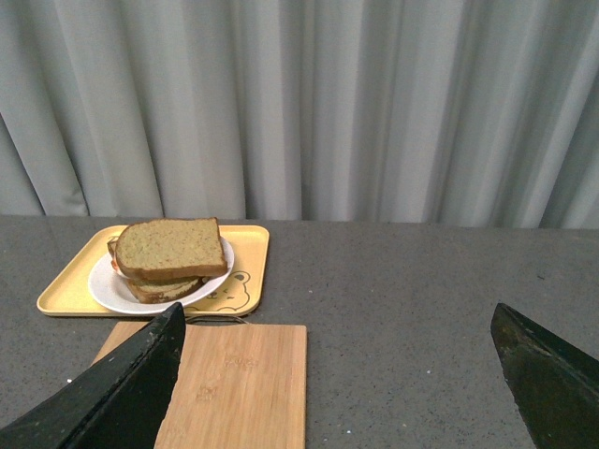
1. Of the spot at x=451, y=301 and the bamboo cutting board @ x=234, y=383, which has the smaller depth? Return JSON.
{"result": "bamboo cutting board @ x=234, y=383"}
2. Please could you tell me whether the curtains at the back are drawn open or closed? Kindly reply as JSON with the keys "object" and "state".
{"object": "curtains", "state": "closed"}
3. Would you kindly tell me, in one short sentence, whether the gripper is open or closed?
The gripper is open.
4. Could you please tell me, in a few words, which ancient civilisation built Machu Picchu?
The Inca civilisation
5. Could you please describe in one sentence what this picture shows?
A sandwich on a white plate sits on a yellow tray beside a wooden board on a dark grey table, with grey curtains behind and two dark gripper fingers in the foreground.
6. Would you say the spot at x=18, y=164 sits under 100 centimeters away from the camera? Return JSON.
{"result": true}
